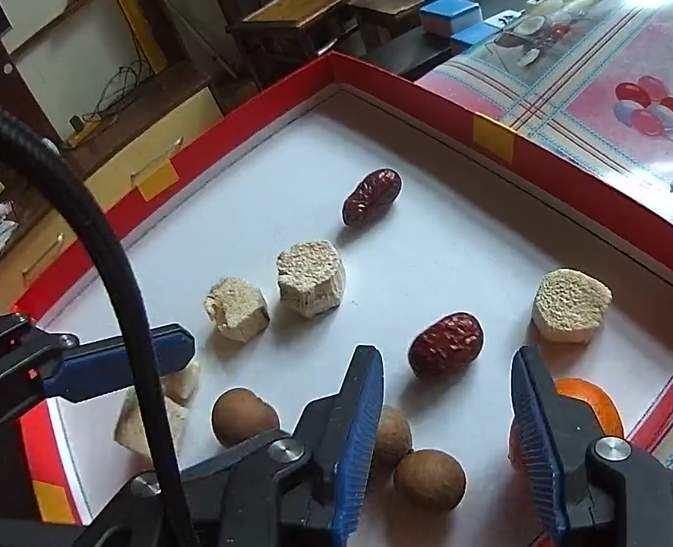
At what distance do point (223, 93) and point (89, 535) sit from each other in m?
1.830

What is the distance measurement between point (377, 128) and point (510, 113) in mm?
75

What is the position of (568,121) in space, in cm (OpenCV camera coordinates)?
(12.1, -8.1, 21.7)

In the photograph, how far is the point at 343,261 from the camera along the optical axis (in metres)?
0.206

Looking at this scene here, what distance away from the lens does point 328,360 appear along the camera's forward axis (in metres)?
0.180

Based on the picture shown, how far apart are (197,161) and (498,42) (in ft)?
0.651

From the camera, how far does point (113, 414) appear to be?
0.665 ft

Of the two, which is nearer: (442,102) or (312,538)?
(312,538)

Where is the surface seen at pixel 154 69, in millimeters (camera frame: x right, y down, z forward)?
(-802, -818, 1734)

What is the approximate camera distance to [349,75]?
0.274m

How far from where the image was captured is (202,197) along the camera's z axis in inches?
10.67

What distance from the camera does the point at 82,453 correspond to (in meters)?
0.196

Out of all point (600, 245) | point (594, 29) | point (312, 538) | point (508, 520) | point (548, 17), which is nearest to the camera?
point (312, 538)

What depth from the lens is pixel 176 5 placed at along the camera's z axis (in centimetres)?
158.2

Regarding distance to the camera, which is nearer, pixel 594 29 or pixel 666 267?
pixel 666 267

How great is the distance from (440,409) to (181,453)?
0.351 ft

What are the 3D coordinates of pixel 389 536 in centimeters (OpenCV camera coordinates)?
(1.3, 8.6, 13.6)

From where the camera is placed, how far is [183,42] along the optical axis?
5.545ft

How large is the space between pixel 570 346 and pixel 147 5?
6.367ft

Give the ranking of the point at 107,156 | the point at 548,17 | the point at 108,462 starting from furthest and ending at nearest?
the point at 107,156, the point at 548,17, the point at 108,462

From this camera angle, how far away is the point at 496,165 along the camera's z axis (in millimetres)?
205

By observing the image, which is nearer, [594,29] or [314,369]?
[314,369]

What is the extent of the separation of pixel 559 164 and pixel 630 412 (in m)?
0.102
